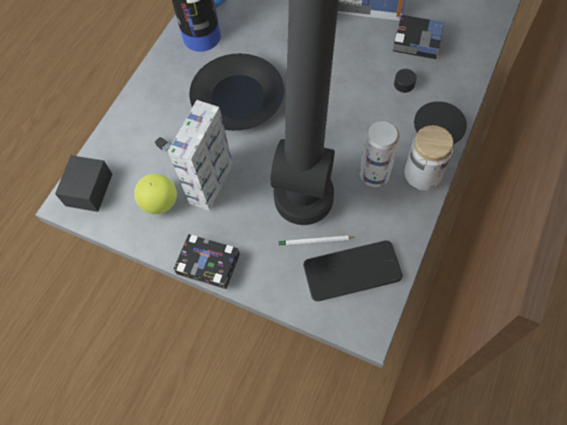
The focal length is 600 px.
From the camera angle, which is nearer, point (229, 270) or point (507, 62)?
point (229, 270)

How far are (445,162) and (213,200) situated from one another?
15.47 inches

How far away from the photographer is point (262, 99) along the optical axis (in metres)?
1.123

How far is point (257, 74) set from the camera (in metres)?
1.144

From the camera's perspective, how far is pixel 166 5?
2447mm

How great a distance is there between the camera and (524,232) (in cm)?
62.8

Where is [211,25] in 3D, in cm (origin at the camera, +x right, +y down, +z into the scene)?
(-13.6, -35.4, 113.6)

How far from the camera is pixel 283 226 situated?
1.013 metres

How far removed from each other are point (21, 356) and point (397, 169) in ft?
4.524

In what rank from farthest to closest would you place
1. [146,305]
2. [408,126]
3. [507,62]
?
[507,62], [146,305], [408,126]

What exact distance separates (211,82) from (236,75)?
0.050 metres

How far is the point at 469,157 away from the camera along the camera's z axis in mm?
2085

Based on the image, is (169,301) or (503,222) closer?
(503,222)

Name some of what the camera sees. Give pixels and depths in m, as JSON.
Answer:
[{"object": "coaster", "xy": [441, 118], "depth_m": 1.089}, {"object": "box", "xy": [418, 36], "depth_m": 1.140}, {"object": "pencil", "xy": [314, 240], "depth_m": 0.992}]

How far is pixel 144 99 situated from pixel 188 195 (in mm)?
250

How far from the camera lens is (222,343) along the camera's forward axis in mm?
1839

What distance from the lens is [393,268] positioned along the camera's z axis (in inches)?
37.93

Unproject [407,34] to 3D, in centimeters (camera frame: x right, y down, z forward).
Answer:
(24.0, -34.4, 114.4)
